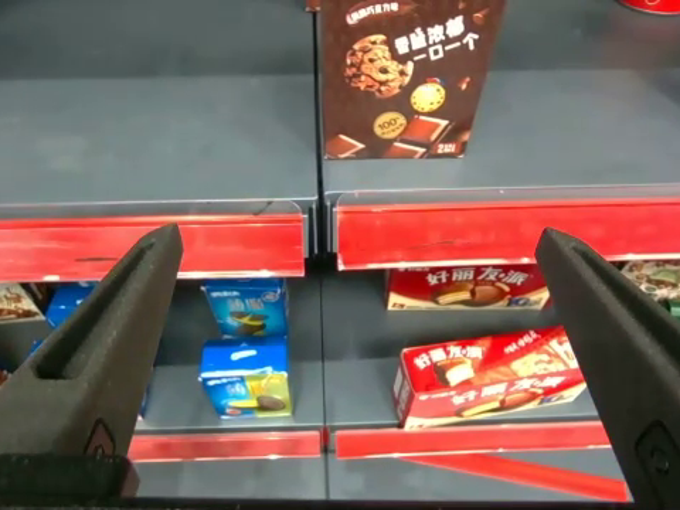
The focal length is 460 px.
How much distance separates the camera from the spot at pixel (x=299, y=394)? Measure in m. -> The depth is 0.661 metres.
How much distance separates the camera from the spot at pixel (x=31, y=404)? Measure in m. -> The depth is 0.070 metres.
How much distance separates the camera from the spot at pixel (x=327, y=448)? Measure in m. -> The depth is 0.649 metres.
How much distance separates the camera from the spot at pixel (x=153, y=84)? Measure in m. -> The depth is 0.359 metres.
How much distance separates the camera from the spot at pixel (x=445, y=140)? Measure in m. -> The depth is 0.285 metres.
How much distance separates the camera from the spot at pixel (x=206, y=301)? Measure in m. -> The depth is 0.754 metres.
